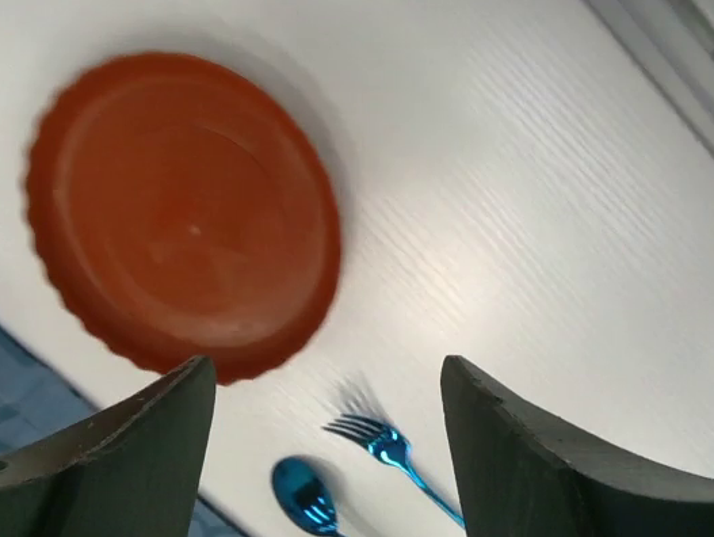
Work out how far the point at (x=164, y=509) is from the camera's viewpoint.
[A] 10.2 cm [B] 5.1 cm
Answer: A
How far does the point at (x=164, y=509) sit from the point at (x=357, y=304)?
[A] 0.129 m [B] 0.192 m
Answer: B
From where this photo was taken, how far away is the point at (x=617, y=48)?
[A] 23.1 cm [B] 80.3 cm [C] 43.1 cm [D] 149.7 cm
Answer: A
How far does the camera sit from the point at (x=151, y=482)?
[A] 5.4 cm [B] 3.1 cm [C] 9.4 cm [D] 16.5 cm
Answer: C
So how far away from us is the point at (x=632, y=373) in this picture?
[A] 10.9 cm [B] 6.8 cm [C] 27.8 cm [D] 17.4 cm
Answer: C
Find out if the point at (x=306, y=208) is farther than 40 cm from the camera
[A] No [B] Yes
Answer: A
